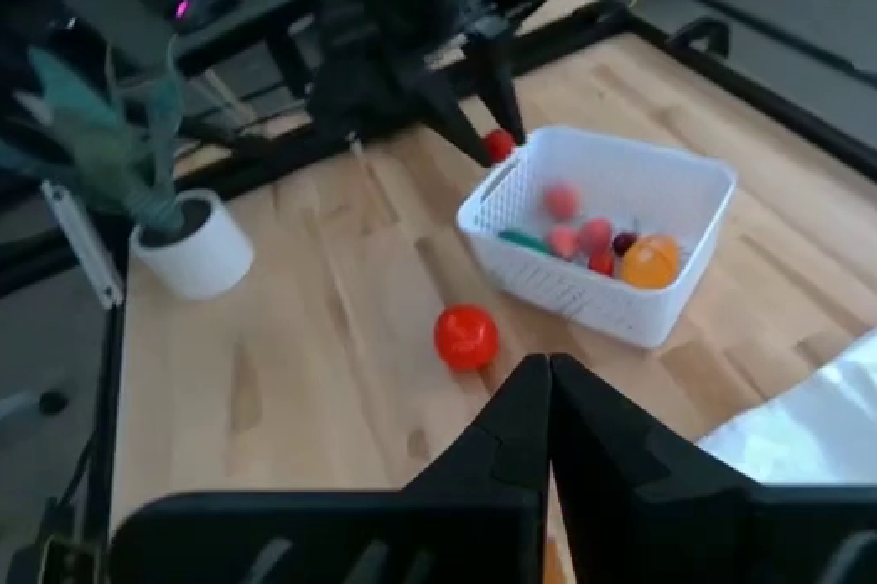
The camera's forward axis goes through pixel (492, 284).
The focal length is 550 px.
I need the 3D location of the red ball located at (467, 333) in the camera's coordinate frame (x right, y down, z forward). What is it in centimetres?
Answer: (-2.8, 4.0, 43.7)
